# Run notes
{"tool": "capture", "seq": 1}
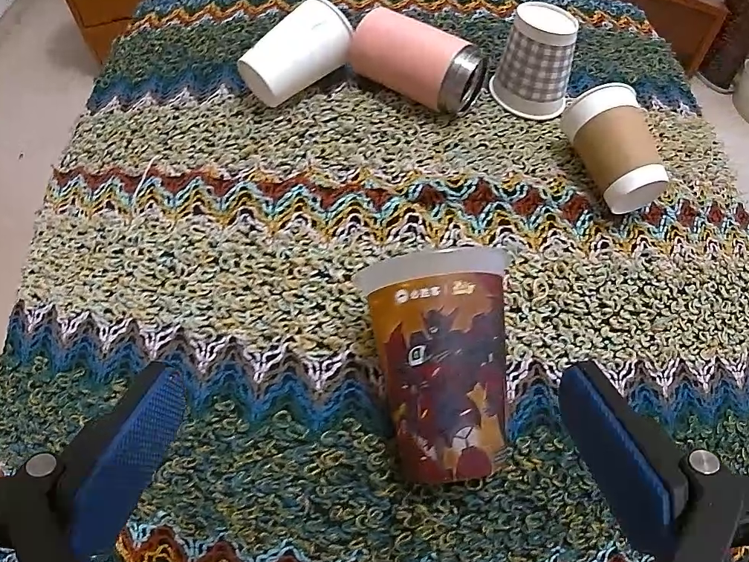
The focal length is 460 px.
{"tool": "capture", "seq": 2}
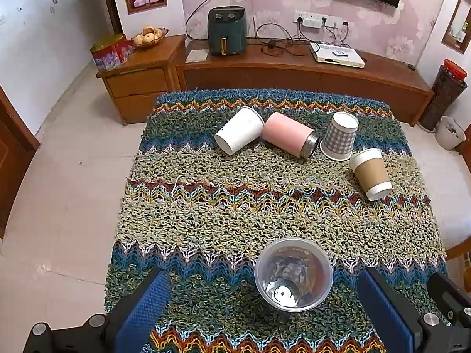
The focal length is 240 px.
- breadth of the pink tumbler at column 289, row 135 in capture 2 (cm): 6
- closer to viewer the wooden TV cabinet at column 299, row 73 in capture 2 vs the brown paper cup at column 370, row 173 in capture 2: brown paper cup
